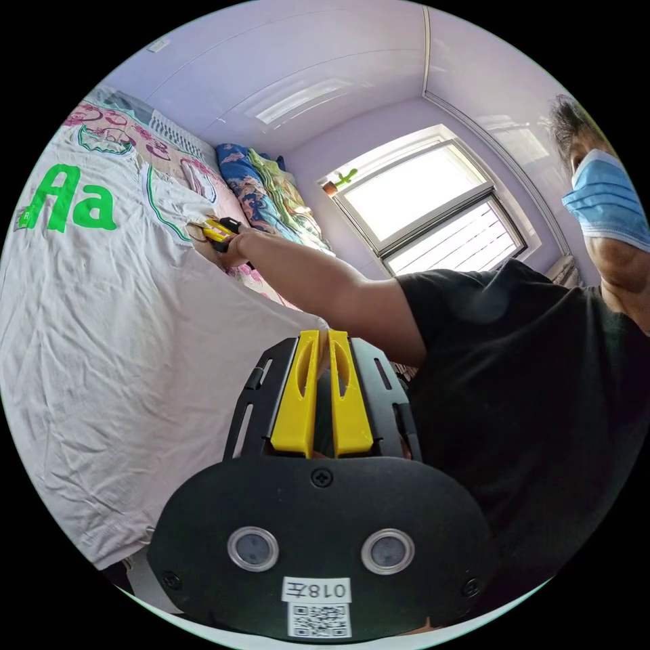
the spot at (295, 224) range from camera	1.2 m
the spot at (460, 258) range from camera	2.0 m
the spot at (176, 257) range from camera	0.3 m
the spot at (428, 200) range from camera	1.6 m
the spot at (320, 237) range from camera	1.6 m
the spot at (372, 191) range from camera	1.8 m
